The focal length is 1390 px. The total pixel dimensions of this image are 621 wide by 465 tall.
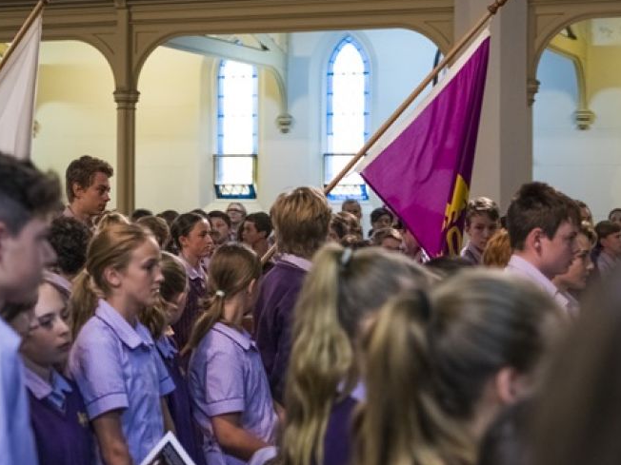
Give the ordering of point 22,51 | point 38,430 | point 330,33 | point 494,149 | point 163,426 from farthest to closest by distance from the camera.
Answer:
point 330,33
point 494,149
point 22,51
point 163,426
point 38,430

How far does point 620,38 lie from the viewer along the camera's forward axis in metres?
17.4

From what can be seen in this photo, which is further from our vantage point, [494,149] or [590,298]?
[494,149]

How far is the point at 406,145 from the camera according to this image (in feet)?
26.8

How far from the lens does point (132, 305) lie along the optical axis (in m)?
4.69

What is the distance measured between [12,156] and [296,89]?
16.9 m

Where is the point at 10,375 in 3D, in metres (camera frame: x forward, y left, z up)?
(2.70, 0.58, -0.28)

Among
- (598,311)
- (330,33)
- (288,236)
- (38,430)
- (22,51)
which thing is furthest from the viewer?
(330,33)

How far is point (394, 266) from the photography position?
118 inches

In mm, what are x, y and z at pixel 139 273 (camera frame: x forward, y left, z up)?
(4672, 575, -138)

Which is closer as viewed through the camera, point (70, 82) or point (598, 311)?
point (598, 311)

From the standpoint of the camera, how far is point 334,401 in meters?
2.91

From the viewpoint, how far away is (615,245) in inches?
381

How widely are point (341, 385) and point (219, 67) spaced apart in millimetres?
17815

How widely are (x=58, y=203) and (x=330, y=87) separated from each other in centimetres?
1696

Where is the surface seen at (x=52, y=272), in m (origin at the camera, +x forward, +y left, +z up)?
(5.33, 0.99, -0.15)

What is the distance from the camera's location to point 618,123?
1748 cm

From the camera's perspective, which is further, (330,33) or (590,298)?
(330,33)

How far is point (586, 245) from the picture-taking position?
5.96 metres

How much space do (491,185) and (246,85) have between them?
8.49m

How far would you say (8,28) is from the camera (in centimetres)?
1445

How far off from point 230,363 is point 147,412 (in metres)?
0.69

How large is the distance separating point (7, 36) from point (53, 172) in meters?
12.0
